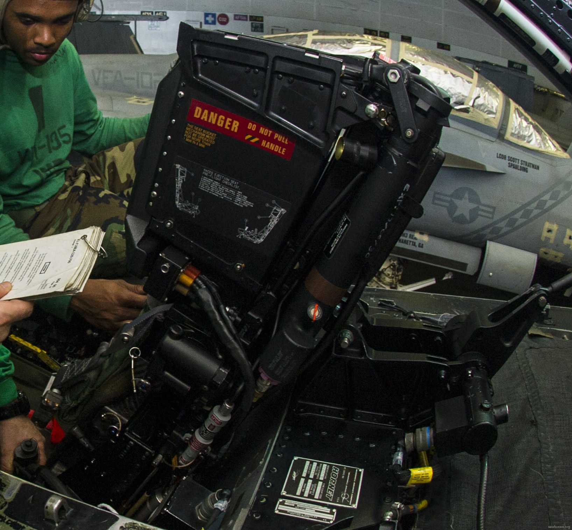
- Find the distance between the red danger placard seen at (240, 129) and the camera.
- 155.3 cm
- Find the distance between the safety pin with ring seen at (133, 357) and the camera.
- 169.9 cm
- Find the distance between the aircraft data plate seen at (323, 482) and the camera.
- 166.3 cm
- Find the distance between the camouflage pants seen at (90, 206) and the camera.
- 222.1 cm
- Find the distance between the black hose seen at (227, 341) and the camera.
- 161.3 cm
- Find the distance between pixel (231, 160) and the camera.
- 156.9 cm
